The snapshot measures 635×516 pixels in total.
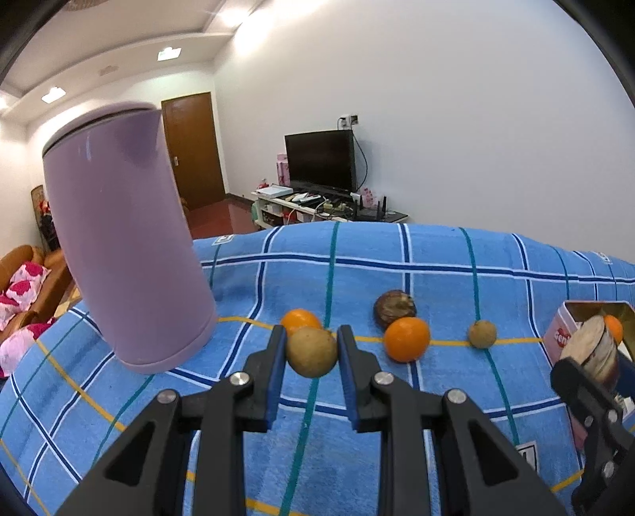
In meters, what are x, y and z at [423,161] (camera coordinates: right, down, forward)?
(0.664, -0.647, 1.210)

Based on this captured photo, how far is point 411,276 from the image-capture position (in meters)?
0.233

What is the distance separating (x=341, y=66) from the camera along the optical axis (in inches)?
50.89

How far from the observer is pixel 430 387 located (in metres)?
0.157

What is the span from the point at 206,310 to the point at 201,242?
5.84 inches

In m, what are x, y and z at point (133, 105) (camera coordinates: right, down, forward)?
(-0.132, -0.124, 0.112)

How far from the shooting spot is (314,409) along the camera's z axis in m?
0.151

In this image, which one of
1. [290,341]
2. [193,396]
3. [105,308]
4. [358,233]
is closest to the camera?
[193,396]

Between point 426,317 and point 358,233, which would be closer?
point 426,317

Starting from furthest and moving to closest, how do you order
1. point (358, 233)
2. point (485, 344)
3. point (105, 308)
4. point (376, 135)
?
point (376, 135), point (358, 233), point (485, 344), point (105, 308)

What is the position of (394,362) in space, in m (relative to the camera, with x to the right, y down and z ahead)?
(0.070, 0.076, 0.184)

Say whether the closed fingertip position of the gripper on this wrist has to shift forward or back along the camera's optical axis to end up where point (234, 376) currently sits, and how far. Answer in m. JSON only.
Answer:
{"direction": "back", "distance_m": 0.051}

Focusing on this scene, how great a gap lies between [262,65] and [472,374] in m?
3.065

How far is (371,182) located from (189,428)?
173.1 centimetres

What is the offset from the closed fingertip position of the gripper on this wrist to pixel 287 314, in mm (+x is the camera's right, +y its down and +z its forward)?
(-19, 2, 74)

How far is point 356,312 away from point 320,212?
54.40 inches

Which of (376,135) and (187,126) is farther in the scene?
(187,126)

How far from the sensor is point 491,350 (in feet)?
0.561

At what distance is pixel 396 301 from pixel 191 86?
4.675 metres

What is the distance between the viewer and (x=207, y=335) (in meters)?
0.222

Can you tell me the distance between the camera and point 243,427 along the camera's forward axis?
6.7 cm

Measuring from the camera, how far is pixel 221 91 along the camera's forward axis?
2.932 m

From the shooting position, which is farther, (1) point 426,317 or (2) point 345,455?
(1) point 426,317

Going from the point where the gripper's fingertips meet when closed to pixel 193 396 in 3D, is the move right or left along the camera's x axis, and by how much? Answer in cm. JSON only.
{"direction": "left", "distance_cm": 4.3}

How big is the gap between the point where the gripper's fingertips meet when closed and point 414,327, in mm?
95

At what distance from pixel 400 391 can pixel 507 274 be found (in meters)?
0.237

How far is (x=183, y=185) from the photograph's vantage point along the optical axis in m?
3.550
